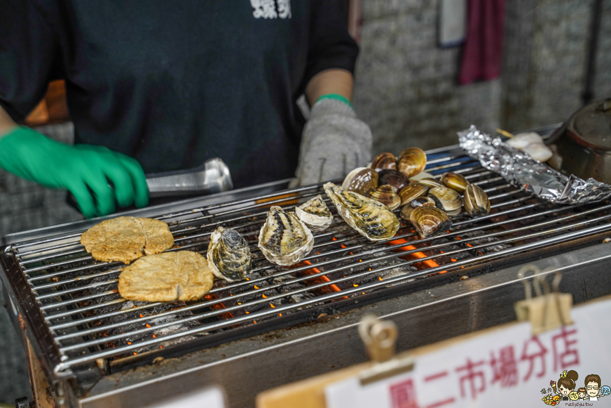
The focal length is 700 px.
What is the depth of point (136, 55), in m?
1.16
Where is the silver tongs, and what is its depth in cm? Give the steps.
Location: (191, 180)
Edges: (148, 186), (231, 175)
Span in pixels = √((231 - 148)² + (186 - 175)²) = 84 px
True span ≈ 12.7 cm
Distance from the camera = focal length · true span / span in pixels = 700 · 12.7 / 84 = 105.8 cm
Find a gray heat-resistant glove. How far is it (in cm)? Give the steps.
Location: (332, 143)
Edges: (312, 183), (349, 106)
Span in pixels = √((349 - 312)² + (183 - 106)²) = 85 px
True span ≈ 14.7 cm
Distance from the camera = focal length · true span / span in pixels = 700 · 14.7 / 85 = 121.1 cm
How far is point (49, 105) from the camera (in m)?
1.60
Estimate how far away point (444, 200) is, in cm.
94.9
